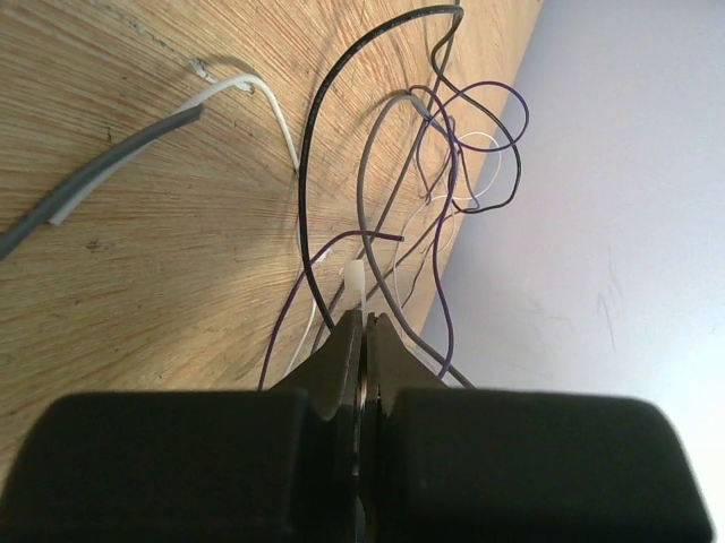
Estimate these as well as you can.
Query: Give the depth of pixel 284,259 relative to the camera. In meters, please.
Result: ~0.18 m
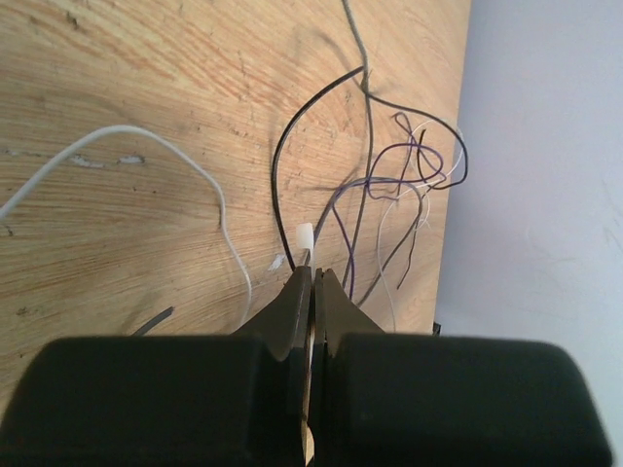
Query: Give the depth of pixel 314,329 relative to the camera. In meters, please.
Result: ~0.09 m
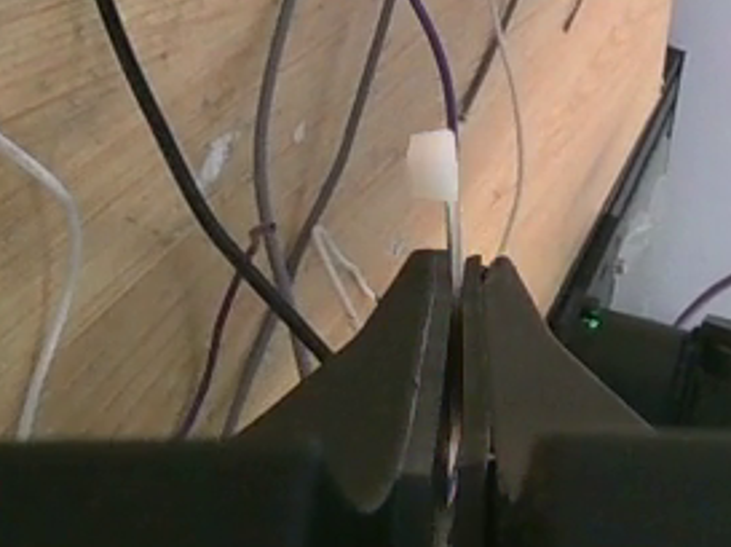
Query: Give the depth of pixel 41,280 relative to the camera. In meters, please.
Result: ~0.17 m
